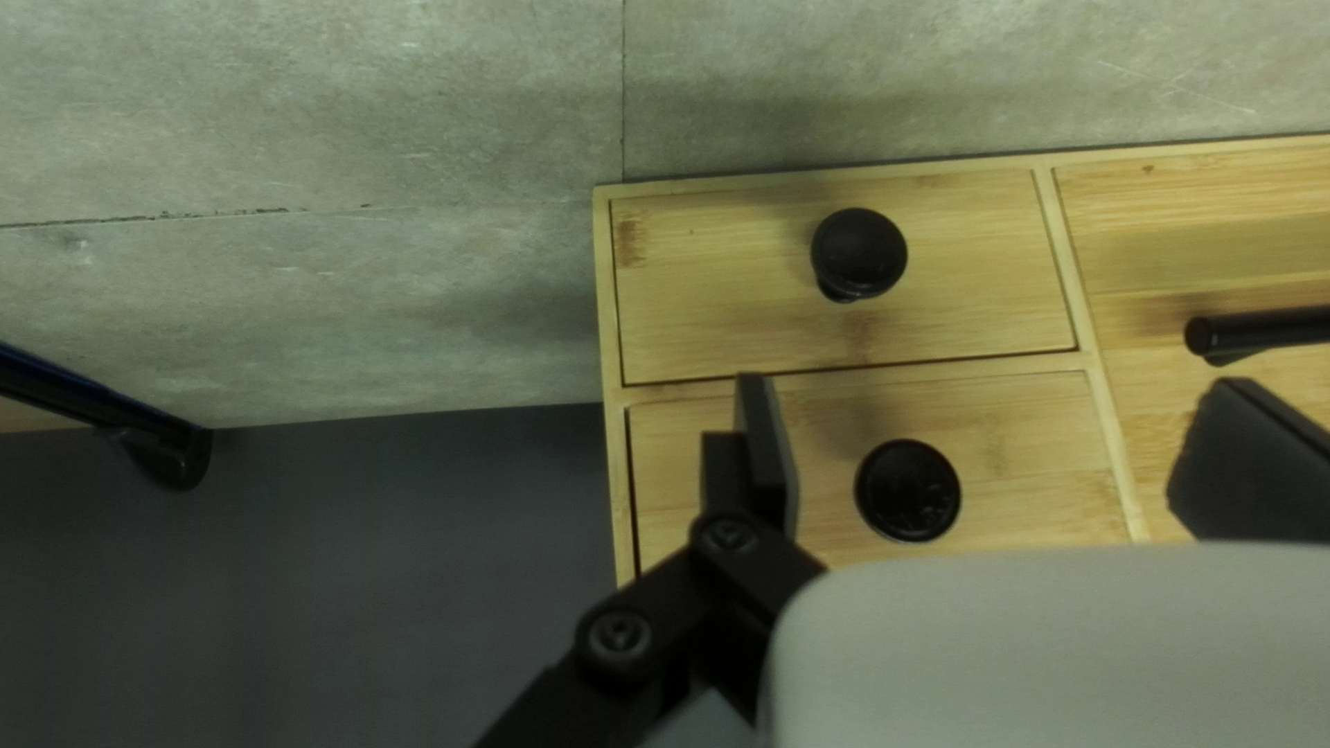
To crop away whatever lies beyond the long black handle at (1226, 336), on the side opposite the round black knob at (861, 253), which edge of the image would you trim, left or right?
right
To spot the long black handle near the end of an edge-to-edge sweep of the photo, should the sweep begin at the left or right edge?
left
